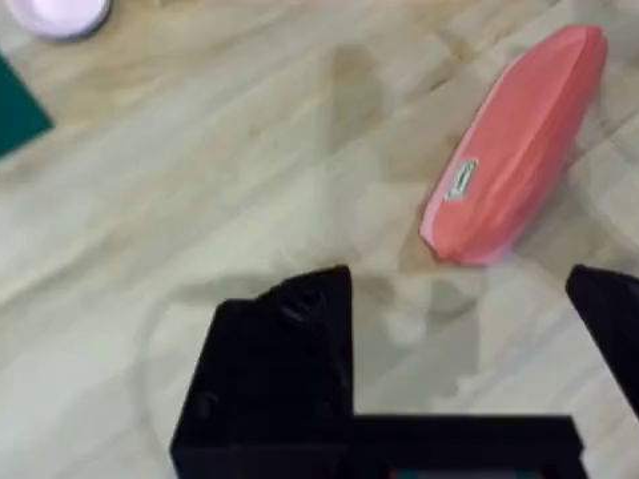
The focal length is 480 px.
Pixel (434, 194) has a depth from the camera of 418 millimetres.
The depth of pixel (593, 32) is 381 millimetres.
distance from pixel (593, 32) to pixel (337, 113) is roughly 220 millimetres
